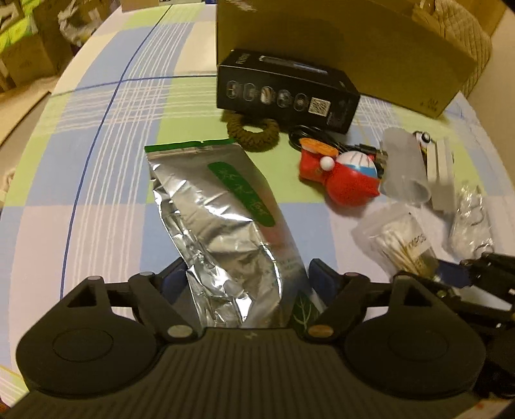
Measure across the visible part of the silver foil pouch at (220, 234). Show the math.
Actual size ≈ 6.9 cm
Edge pixels: (177, 249), (282, 213)
Size in the image = √((282 - 177)² + (249 - 213)²) = 111 px
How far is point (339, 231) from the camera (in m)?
0.186
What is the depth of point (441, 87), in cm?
22.1
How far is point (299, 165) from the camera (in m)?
0.211
